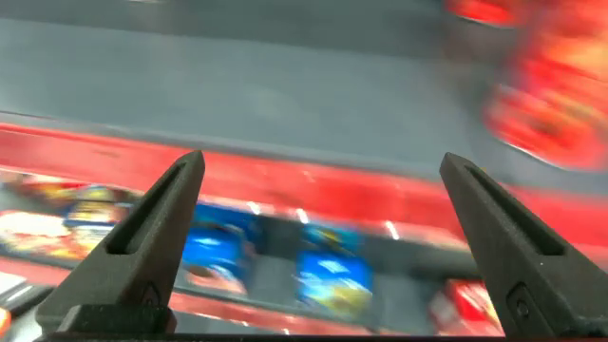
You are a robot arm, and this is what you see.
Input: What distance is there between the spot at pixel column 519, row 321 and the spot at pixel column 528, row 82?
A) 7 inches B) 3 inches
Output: A
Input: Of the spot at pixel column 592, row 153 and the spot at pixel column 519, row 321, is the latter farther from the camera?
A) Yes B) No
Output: B
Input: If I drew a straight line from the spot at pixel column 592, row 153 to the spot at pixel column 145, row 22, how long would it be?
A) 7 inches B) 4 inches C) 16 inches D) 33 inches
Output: C
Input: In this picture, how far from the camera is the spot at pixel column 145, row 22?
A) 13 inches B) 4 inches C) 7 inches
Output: A
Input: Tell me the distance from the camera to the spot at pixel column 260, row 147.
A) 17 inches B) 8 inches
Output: B
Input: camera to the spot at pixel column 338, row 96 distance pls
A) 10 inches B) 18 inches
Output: A
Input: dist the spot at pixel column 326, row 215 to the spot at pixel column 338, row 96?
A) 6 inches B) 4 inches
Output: B
